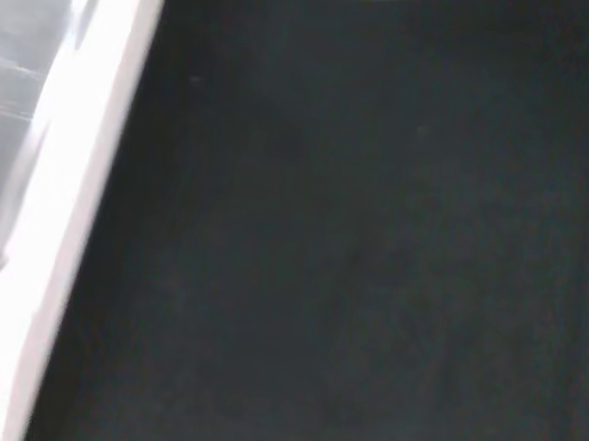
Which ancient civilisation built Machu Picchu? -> The Inca
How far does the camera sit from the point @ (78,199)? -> The camera is 0.251 metres from the point @ (78,199).
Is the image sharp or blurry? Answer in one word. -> Blurry
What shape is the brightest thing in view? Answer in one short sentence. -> It is a long, straight strip.
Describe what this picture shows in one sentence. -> A plain, very dark surface fills most of the view, with a bright white slanted strip and a patch of grey at the left.
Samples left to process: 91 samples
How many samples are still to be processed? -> 91 samples
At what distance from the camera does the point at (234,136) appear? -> The point at (234,136) sits about 0.321 metres away.
